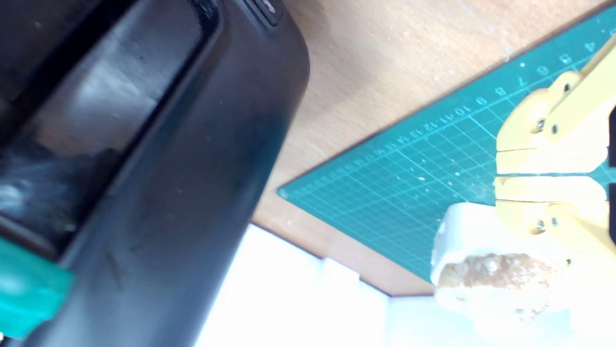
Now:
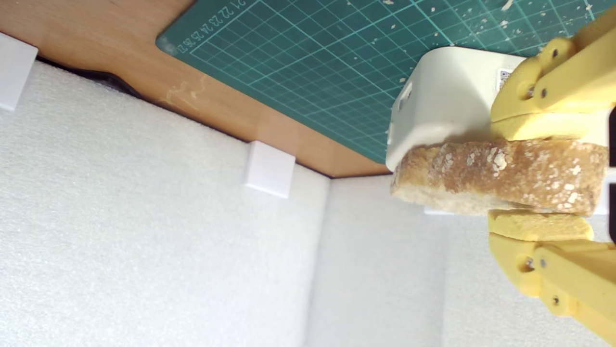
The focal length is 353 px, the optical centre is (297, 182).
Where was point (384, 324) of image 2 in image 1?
out of view
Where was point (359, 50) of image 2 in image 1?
[407, 201]
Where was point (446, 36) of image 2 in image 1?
[462, 196]
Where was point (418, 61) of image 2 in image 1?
[447, 209]
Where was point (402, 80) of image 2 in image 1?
[438, 220]
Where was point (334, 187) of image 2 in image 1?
[393, 303]
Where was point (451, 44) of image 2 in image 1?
[466, 201]
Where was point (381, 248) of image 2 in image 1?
out of view
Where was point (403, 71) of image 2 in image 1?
[438, 214]
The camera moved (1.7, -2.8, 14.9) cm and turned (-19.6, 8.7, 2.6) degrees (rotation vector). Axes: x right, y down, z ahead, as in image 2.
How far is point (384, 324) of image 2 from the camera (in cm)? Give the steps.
Match in image 1: out of view, so can't triangulate
Estimated depth ≈ 47.0 cm
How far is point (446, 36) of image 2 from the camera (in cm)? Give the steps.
Match in image 1: (462, 196)
Lens distortion: small
Corrected for the turn = (462, 196) rotated by (19.6, -8.7, -2.6) degrees = (404, 68)
Disparity in x = 404 − 446 = -42 px
Pixels from centre = 404 − 297 = 107 px
Depth = (focal length × move right − pixels from centre × move ahead) / disparity = (353 × 1.7 − 107 × 14.9) / (-42) = (600.1 − 1594.3) / (-42) = -994.2 / (-42) = 23.7 cm
